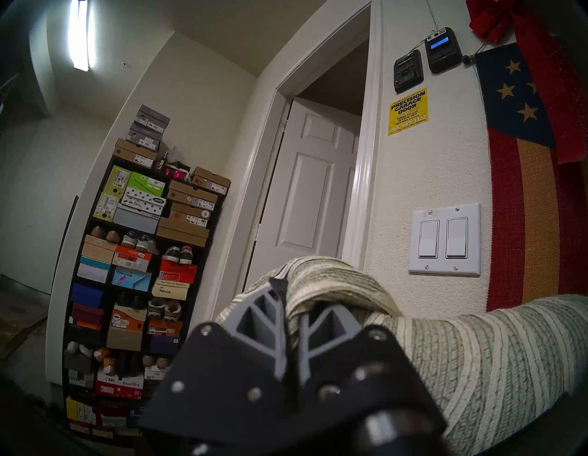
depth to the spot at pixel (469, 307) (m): 0.286
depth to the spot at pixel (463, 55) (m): 0.389
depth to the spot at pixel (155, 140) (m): 1.311
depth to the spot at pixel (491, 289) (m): 0.254
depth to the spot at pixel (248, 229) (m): 1.241
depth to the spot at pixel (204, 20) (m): 1.559
